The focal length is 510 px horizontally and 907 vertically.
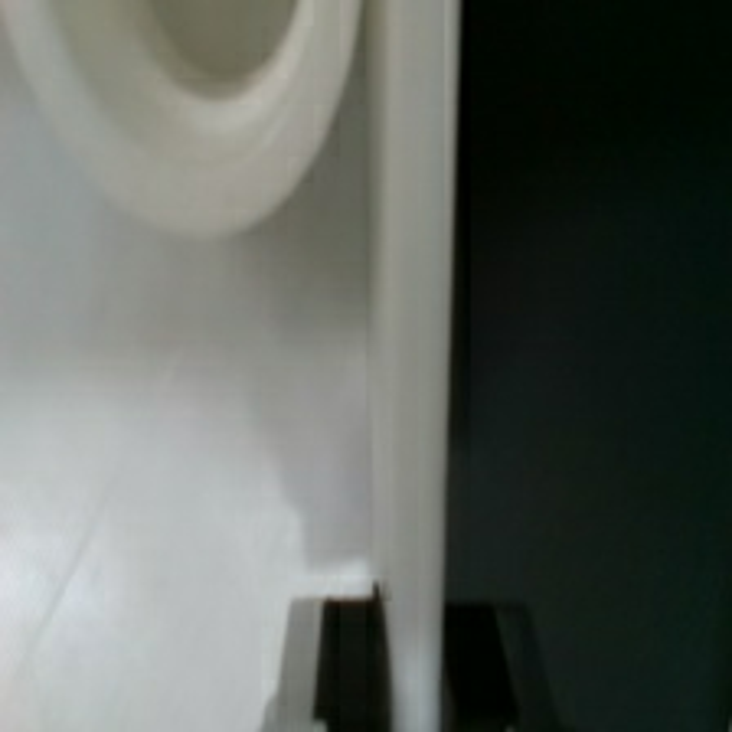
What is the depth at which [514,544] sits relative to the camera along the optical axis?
12.1 cm

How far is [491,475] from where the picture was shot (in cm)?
11.7
